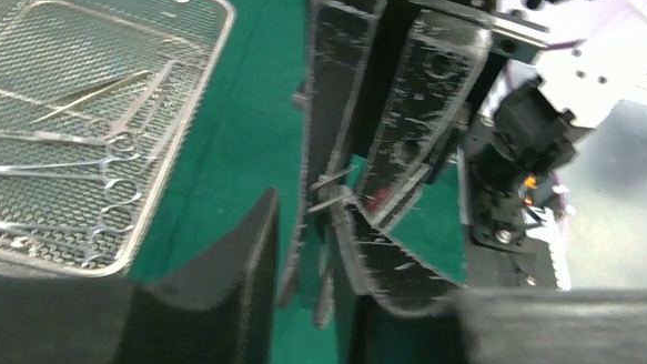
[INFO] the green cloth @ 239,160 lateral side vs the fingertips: left
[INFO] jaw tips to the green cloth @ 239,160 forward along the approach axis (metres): 0.226
